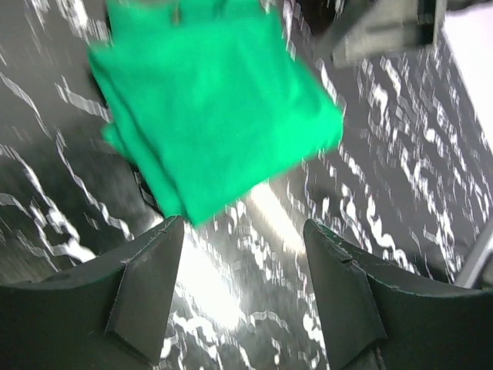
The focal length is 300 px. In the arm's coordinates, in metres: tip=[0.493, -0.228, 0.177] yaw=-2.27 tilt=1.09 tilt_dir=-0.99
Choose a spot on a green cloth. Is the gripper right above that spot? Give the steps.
Green cloth: pixel (216, 111)
Where the gripper would land: (162, 228)
Error right in the picture ≈ 0.032 m
Error up in the picture ≈ 0.107 m
Picture right, in the arm's axes = (cos(yaw), sin(yaw)) = (cos(-2.27), sin(-2.27)) = (-0.644, -0.765)
Picture up, in the arm's axes = (-sin(yaw), cos(yaw)) = (0.765, -0.644)
Move = error right × picture right + error up × picture up = 0.032 × (-0.644, -0.765) + 0.107 × (0.765, -0.644) = (0.061, -0.093) m
New position = tip + move = (0.493, -0.228) + (0.061, -0.093) = (0.554, -0.321) m
Length of the move = √(0.061² + (-0.093)²) = 0.111 m
Lined up (within 0.02 m)? 0.111 ≥ 0.02, so no
